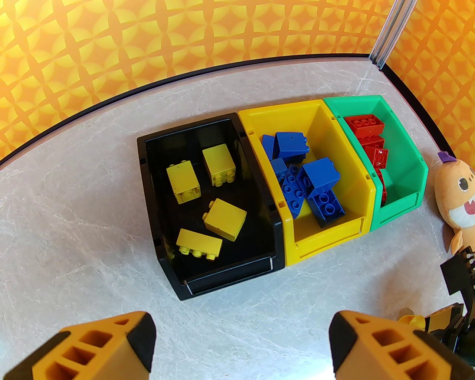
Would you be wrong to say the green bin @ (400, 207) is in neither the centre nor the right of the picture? yes
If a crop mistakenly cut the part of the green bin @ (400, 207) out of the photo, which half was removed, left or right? right
